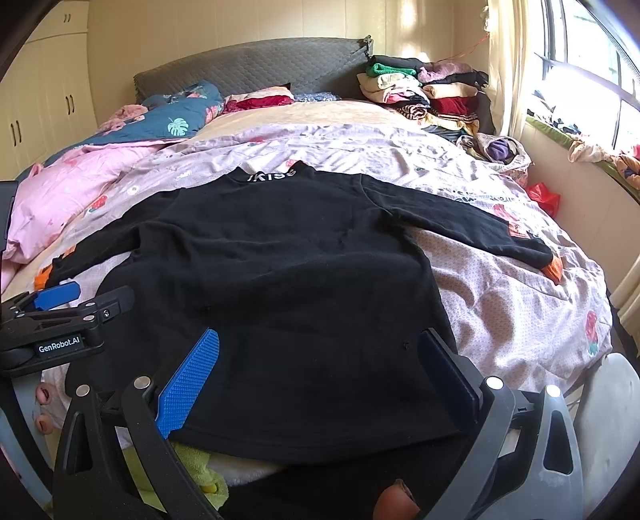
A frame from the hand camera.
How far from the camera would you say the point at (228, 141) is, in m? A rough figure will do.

0.64

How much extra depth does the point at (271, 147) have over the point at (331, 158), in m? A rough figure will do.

0.08

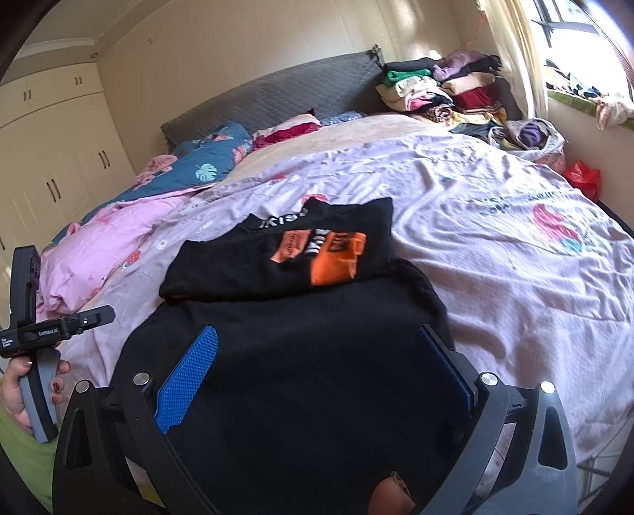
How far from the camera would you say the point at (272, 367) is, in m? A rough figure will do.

0.20

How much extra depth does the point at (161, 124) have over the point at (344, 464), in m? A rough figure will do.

1.78

